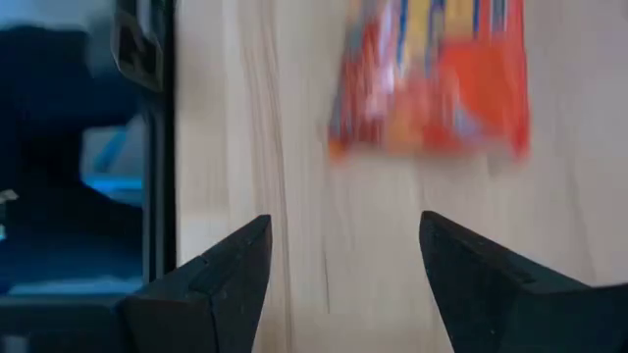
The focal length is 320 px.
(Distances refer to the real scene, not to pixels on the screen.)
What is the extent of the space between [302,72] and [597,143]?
18.9 centimetres

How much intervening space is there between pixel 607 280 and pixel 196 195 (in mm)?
259

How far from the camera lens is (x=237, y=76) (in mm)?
242

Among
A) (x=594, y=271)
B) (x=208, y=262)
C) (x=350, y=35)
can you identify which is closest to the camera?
(x=208, y=262)

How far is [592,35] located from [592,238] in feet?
0.406

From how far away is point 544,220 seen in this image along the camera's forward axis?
0.184 m

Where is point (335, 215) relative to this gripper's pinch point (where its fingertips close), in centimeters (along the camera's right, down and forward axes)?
(0.3, 0.6, 10.1)

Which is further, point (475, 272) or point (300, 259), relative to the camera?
point (300, 259)

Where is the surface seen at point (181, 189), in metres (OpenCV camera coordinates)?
(-0.100, 0.009, 0.238)

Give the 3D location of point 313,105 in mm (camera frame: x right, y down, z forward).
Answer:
(-1, -51, 225)

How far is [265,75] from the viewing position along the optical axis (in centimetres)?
23.7

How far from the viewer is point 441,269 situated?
91 mm

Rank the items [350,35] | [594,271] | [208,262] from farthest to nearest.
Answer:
[350,35]
[594,271]
[208,262]

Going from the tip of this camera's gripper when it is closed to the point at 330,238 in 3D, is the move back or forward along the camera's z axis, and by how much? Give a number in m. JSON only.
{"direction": "forward", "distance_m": 0.100}

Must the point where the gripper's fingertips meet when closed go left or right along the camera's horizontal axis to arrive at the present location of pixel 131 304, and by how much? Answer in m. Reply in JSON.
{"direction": "left", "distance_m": 0.032}

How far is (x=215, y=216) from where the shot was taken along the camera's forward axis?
0.228 meters

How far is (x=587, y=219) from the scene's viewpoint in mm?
180

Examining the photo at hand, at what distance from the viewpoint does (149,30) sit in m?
0.251

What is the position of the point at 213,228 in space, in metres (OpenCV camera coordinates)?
(-0.072, 0.037, 0.227)

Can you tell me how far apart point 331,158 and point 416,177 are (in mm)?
57

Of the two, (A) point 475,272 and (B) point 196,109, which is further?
(B) point 196,109

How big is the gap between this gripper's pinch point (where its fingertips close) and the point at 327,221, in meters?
0.102

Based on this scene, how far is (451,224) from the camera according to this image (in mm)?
95

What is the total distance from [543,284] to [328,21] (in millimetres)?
222

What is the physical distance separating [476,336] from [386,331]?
5.14 inches

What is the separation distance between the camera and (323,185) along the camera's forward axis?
21.5cm
